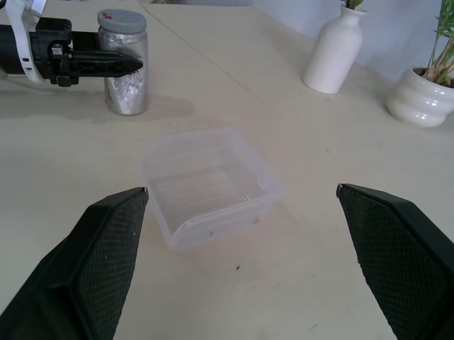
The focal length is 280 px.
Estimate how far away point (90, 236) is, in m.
0.064
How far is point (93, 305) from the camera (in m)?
0.060
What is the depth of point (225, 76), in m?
0.499
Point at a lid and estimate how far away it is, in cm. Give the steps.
Pixel: (125, 21)
Edge pixels: (98, 21), (146, 21)
Apparent size = 146 - 98 = 48 px
Physical size: about 5.0 cm
Depth = focal length * physical size / apparent size = 280 * 5.0 / 48 = 29.2 cm
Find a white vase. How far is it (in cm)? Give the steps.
Pixel: (339, 42)
Edge pixels: (317, 41), (355, 56)
Apparent size = sqrt((355 - 317)^2 + (56 - 41)^2) = 41 px
Physical size: about 7.2 cm
Depth = focal length * physical size / apparent size = 280 * 7.2 / 41 = 49.2 cm
